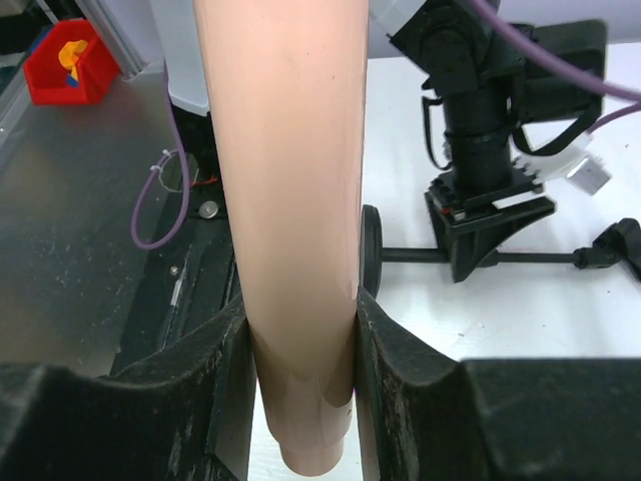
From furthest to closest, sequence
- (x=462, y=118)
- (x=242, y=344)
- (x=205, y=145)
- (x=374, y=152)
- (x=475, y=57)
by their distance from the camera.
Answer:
(x=374, y=152) → (x=205, y=145) → (x=462, y=118) → (x=475, y=57) → (x=242, y=344)

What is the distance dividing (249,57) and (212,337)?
62 millimetres

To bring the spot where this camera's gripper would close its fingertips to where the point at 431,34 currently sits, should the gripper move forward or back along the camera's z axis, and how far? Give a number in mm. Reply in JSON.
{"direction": "forward", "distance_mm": 134}

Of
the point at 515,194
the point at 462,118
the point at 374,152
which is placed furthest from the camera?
the point at 374,152

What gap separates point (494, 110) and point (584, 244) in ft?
0.801

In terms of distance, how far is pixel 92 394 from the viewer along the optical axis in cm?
4.1

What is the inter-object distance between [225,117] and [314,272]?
3.8cm

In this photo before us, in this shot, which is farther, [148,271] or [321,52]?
[148,271]

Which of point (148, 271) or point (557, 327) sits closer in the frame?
point (557, 327)

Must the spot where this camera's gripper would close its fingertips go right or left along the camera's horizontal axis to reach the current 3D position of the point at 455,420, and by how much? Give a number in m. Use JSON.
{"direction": "right", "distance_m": 0.020}

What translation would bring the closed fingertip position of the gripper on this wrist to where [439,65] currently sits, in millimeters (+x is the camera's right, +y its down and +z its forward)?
(95, -155, 150)

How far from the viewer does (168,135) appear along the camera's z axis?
67.0 centimetres

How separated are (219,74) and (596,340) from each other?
0.479 meters

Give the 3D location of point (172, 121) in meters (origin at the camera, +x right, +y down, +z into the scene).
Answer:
(-0.195, -0.156, 0.506)

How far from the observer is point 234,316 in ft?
0.364

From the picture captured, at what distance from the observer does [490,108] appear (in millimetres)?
331

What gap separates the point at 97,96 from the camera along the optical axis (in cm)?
73.7

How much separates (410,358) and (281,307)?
0.033 meters

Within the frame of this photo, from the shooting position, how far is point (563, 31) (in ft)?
0.941

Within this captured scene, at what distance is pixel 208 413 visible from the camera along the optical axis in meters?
0.072

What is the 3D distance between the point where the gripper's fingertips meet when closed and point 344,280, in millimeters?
54

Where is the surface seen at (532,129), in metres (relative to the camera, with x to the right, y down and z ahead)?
(0.304, -0.164, 0.567)

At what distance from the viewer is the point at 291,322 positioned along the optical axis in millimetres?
98

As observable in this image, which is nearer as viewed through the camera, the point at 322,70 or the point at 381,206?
the point at 322,70

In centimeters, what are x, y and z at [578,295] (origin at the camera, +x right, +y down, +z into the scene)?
(28.8, 5.9, 43.9)

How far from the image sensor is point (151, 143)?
66.7cm

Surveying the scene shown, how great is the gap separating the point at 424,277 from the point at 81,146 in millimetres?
627
